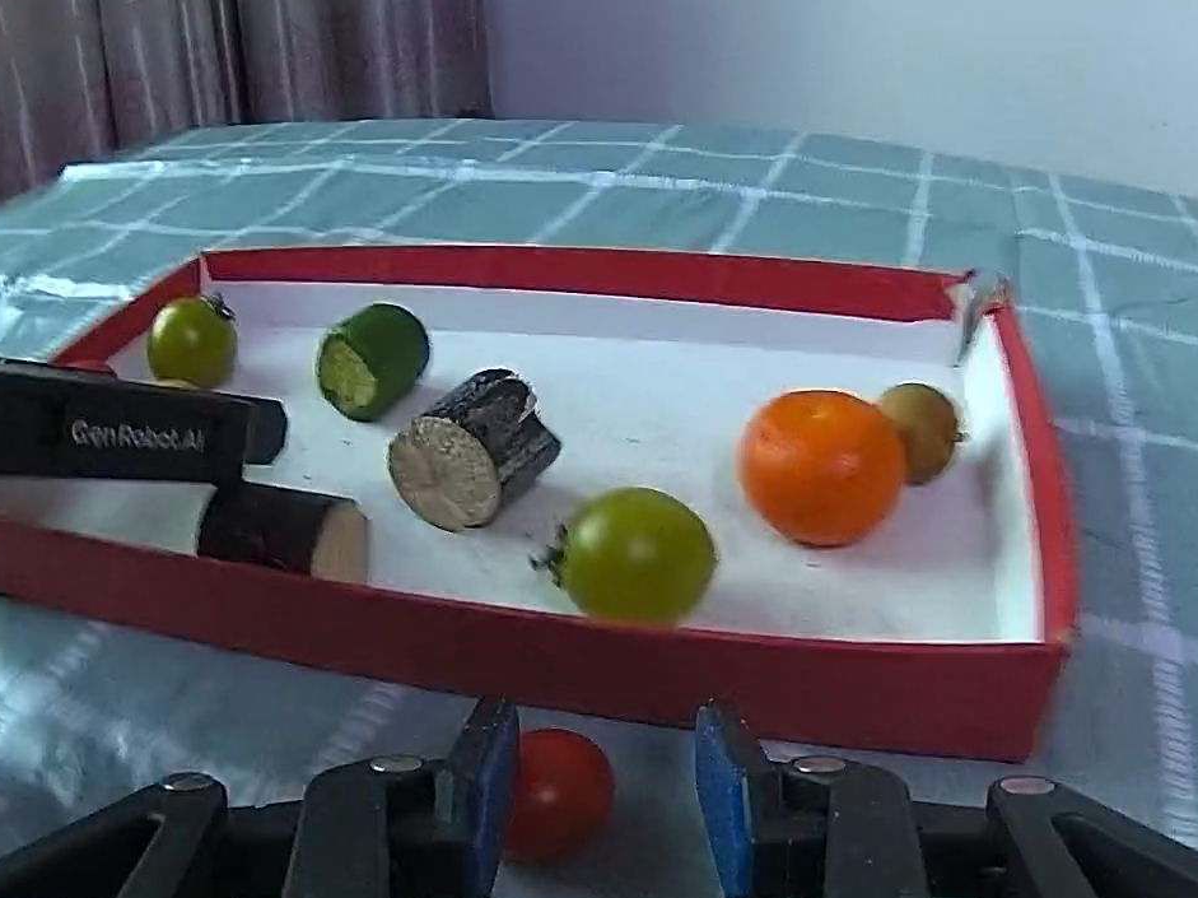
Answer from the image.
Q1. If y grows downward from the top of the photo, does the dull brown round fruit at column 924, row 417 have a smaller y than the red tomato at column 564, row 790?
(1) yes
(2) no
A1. 1

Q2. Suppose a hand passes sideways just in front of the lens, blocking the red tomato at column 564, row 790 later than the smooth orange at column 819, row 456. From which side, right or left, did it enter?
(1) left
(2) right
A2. 2

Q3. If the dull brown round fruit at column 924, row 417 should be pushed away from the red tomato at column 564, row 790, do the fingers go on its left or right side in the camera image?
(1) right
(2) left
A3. 2

